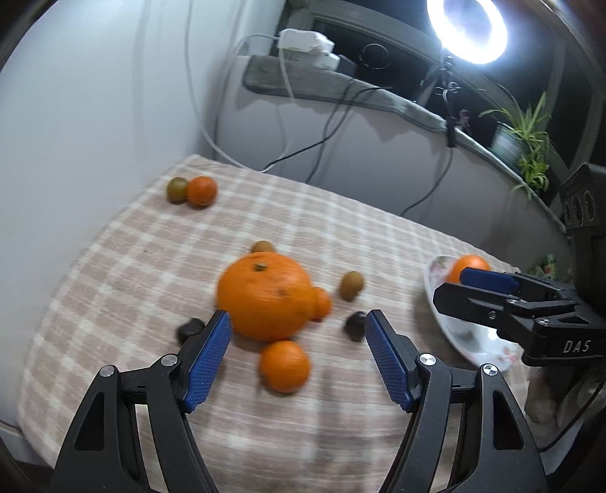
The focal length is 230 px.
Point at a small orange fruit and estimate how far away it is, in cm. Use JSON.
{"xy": [285, 367], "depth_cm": 13.2}
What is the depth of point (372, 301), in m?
0.23
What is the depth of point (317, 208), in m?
0.32
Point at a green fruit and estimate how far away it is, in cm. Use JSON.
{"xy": [177, 185], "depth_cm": 24.9}
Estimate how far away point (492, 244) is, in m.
0.55
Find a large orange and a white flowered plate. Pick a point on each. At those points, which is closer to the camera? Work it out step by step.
Large orange: pixel (266, 291), depth ≈ 14.4 cm
White flowered plate: pixel (478, 344), depth ≈ 20.8 cm
Depths: 14.4 < 20.8
Closer: large orange
